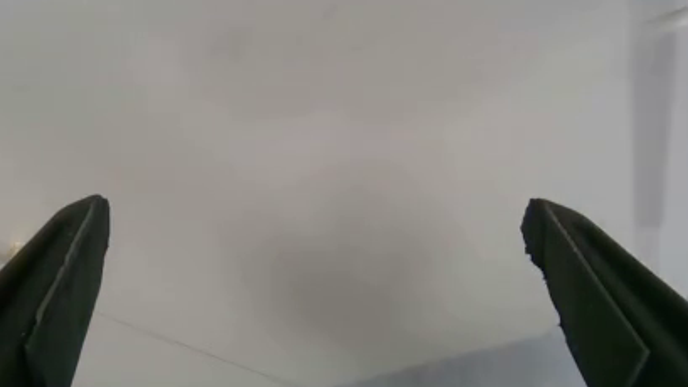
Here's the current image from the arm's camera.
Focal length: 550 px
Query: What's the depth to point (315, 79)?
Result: About 0.229 metres.
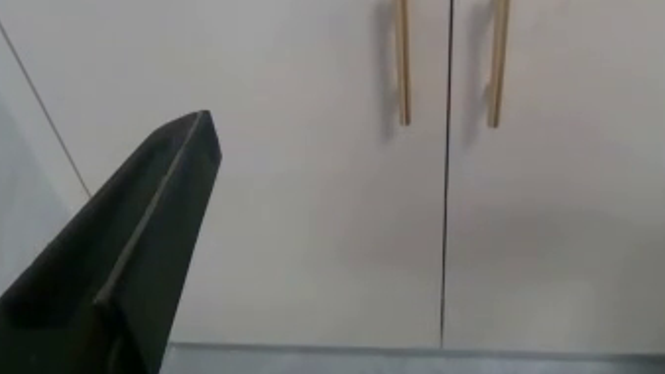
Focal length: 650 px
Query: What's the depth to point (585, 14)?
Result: About 0.492 metres.
